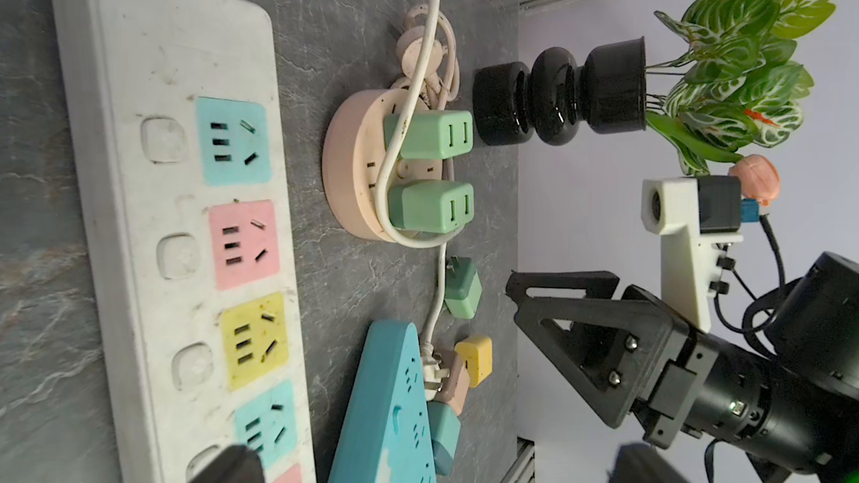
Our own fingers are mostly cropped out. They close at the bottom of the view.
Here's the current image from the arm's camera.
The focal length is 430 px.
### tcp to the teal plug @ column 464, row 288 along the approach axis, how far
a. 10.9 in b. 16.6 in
a

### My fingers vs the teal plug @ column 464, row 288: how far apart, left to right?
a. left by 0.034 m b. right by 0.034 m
b

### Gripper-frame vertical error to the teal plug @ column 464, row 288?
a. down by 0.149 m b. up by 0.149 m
a

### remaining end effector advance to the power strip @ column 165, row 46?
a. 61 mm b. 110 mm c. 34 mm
b

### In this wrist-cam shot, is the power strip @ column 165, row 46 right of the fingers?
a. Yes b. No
b

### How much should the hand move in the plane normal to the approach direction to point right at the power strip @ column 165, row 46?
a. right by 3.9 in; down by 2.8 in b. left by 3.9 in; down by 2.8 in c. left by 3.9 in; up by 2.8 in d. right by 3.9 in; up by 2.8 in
c

